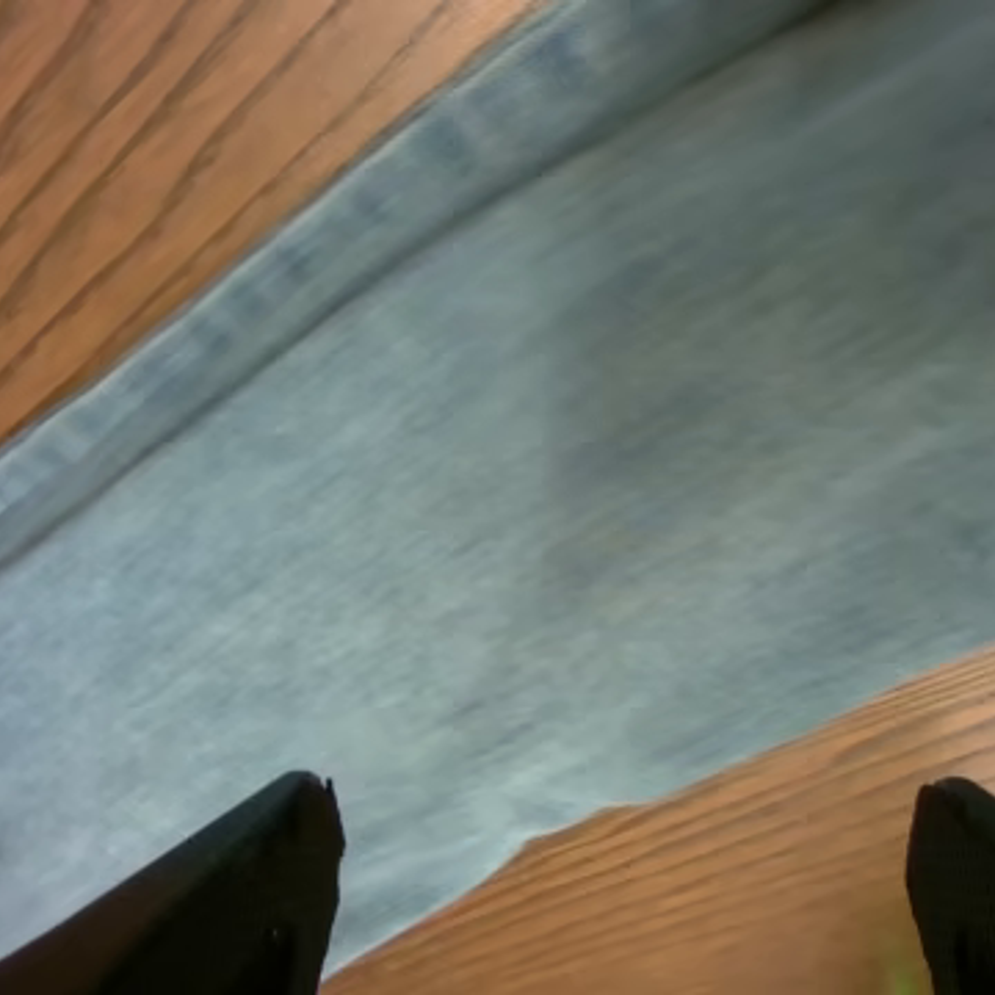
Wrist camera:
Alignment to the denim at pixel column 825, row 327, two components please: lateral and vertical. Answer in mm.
Right by 41 mm, up by 26 mm

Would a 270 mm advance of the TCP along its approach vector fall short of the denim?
No

